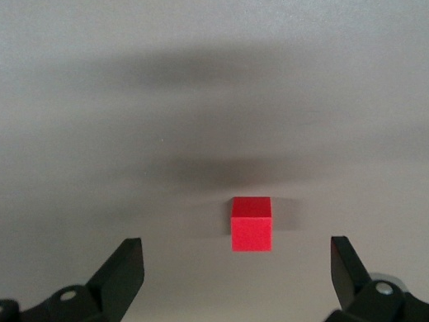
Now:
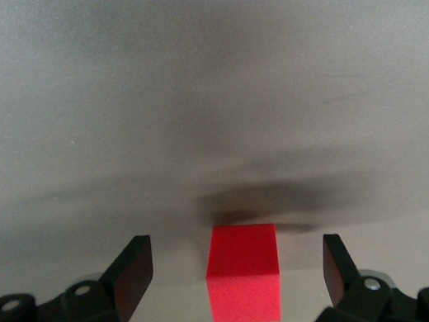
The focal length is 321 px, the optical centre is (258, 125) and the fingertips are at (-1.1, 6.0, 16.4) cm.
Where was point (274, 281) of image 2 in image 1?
[267, 221]
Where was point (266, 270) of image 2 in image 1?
[263, 215]
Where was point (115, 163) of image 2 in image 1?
[170, 152]
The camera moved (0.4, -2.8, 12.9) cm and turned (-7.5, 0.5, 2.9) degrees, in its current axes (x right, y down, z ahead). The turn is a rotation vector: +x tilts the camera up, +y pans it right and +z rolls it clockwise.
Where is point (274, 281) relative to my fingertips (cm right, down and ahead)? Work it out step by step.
In image 1: (267, 221)
Lens distortion: small
Corrected for the turn = (267, 221) rotated by (7.5, -0.5, -2.9) degrees = (268, 176)
Parallax in y = 176 - 281 = -105 px
Pixels from centre = 176 - 125 = 51 px
Depth = (focal length * move down - pixels from centre * move ahead) / parallax = (321 * (-2.8) - 51 * 12.9) / (-105) = (-898.8 - 657.9) / (-105) = -1556.7 / (-105) = 14.8 cm
Right of the camera = (x - centre x) * depth / focal length = (274 - 258) * 14.8 / 321 = 0.7 cm
Down from the camera = (y - centre y) * depth / focal length = (281 - 125) * 14.8 / 321 = 7.2 cm
From the fingertips = (right, down, depth) - fingertips = (0.7, 7.2, 14.8) - (-1.1, 6.0, 16.4) = (1.8, 1.2, -1.6) cm
Would closing now pinch that exact spot? maybe
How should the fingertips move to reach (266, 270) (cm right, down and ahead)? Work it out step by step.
In image 1: (263, 215)
Lens distortion: small
Corrected for the turn = (263, 215) rotated by (7.5, -0.5, -2.9) degrees = (263, 171)
Parallax in y = 171 - 270 = -99 px
Pixels from centre = 171 - 125 = 46 px
Depth = (focal length * move down - pixels from centre * move ahead) / parallax = (321 * (-2.8) - 46 * 12.9) / (-99) = (-898.8 - 593.4) / (-99) = -1492.2 / (-99) = 15.1 cm
Right of the camera = (x - centre x) * depth / focal length = (266 - 258) * 15.1 / 321 = 0.4 cm
Down from the camera = (y - centre y) * depth / focal length = (270 - 125) * 15.1 / 321 = 6.8 cm
From the fingertips = (right, down, depth) - fingertips = (0.4, 6.8, 15.1) - (-1.1, 6.0, 16.4) = (1.5, 0.8, -1.3) cm
Would closing now pinch that exact spot? yes
